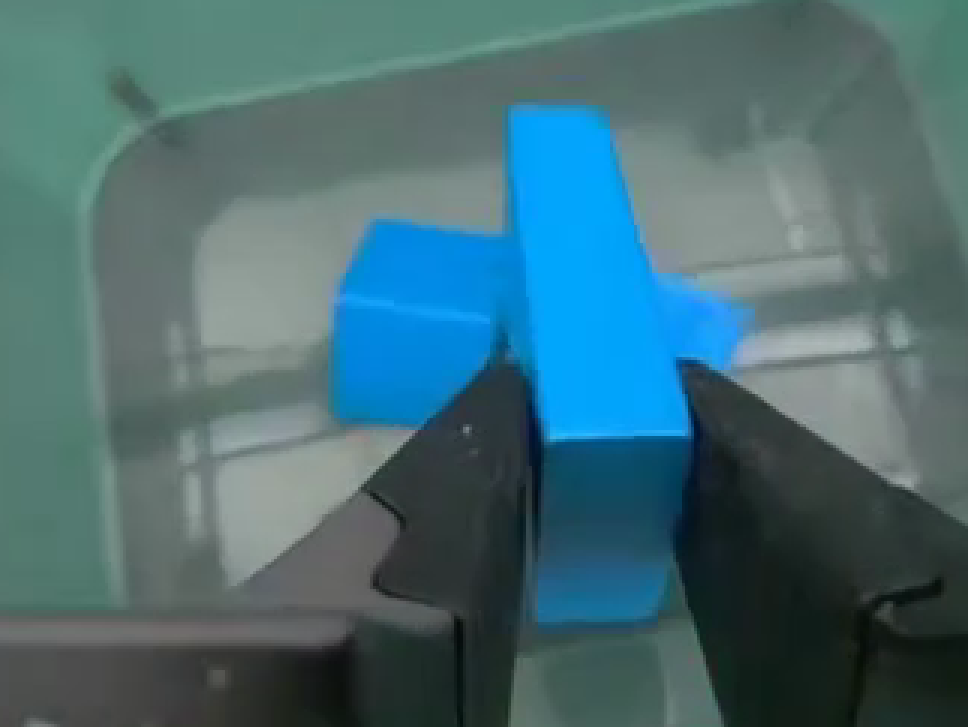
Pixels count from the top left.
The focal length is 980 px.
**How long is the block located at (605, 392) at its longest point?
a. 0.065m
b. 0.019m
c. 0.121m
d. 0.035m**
a

